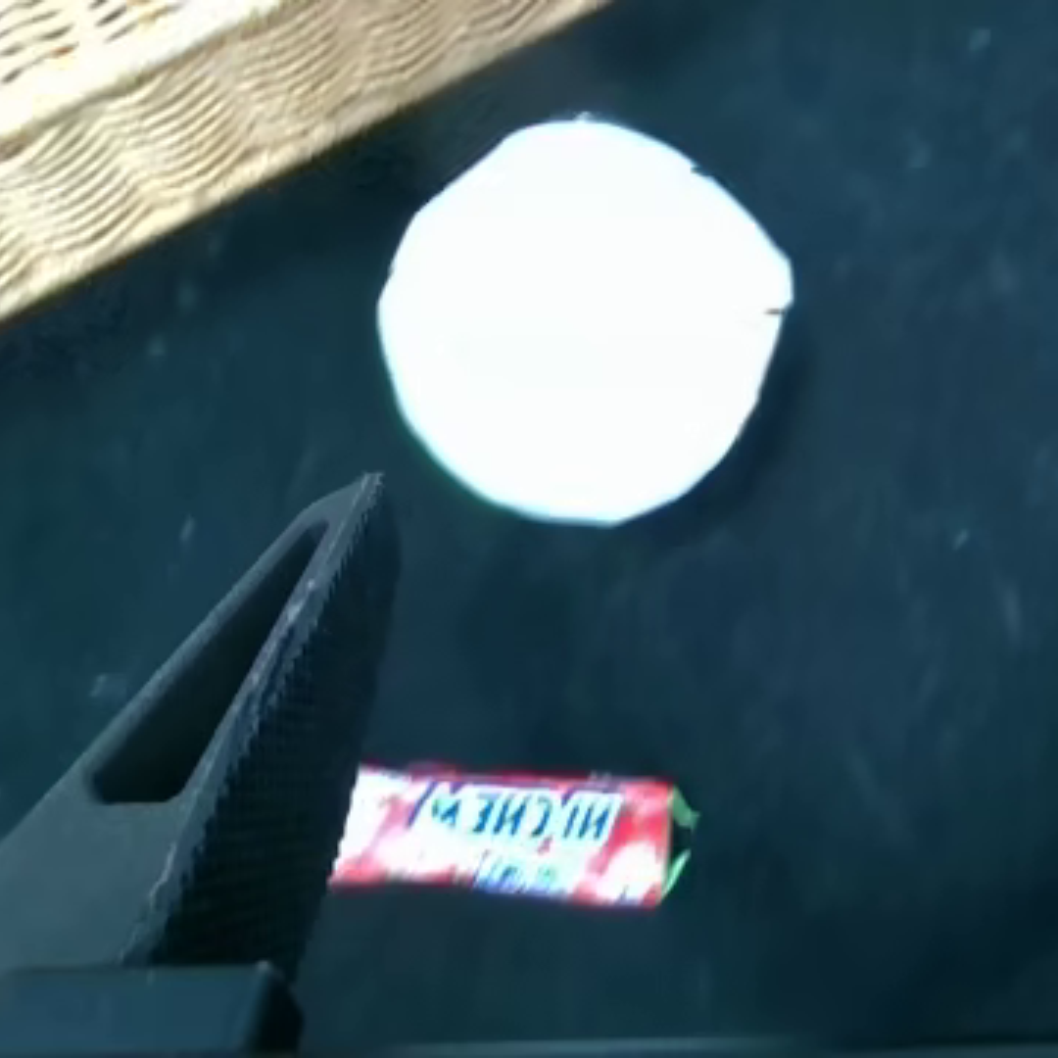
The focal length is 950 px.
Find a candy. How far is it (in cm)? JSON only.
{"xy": [512, 839], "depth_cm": 23.4}
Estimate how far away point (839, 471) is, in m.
0.283
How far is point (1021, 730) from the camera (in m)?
0.279
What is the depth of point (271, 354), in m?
0.263
